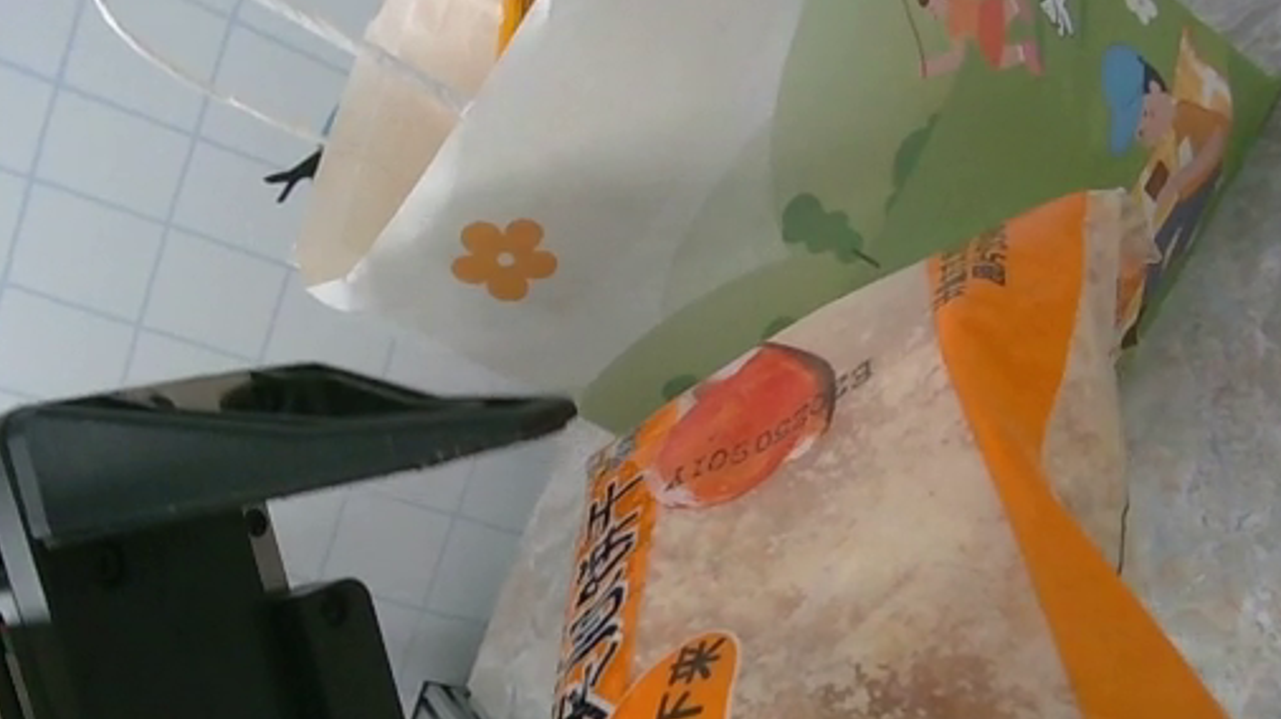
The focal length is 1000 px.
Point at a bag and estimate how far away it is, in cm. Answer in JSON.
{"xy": [755, 102], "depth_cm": 22.1}
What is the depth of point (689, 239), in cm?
23.8
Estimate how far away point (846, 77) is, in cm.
22.8
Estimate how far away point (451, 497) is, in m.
0.774
